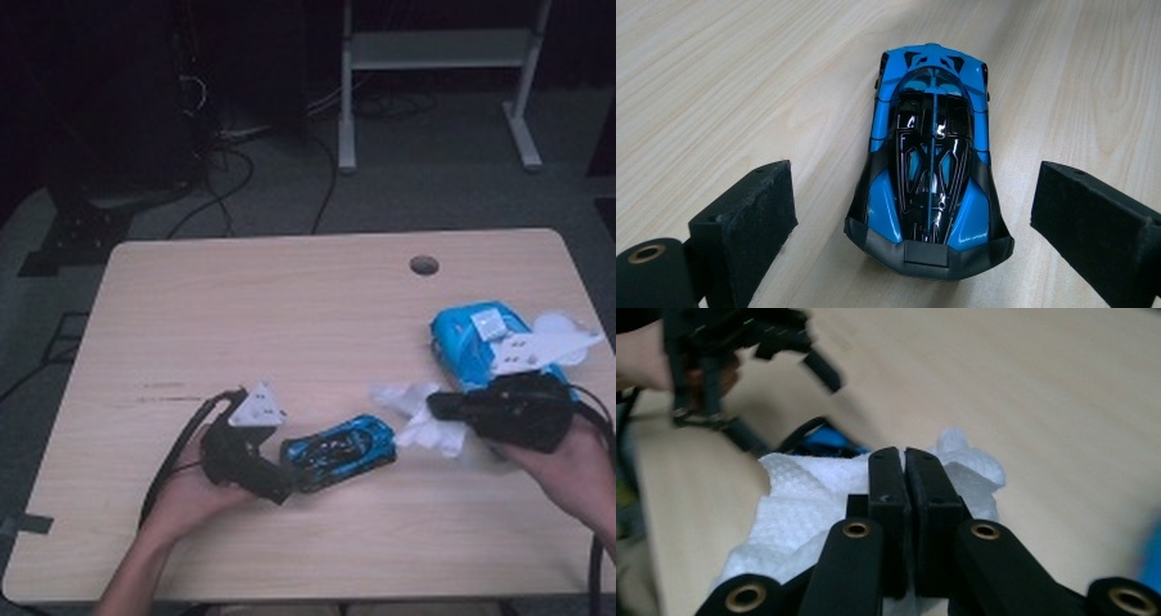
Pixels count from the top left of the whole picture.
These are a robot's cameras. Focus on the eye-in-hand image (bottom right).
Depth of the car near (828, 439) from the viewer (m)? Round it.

0.29 m

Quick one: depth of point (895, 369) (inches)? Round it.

15 in

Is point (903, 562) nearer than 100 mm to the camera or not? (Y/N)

Y

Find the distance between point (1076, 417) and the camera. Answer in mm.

328 mm

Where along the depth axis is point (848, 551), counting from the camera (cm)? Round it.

6 cm

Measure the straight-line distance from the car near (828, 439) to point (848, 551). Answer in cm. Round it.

24 cm

